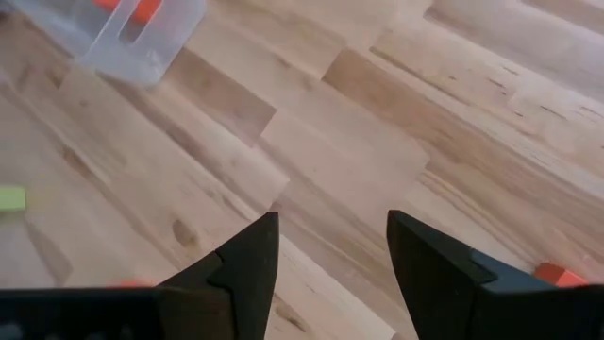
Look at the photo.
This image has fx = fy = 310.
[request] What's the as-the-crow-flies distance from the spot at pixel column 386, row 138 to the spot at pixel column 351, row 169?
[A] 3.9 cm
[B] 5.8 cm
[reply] A
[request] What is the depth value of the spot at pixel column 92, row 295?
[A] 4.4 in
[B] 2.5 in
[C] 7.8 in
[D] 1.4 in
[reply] D
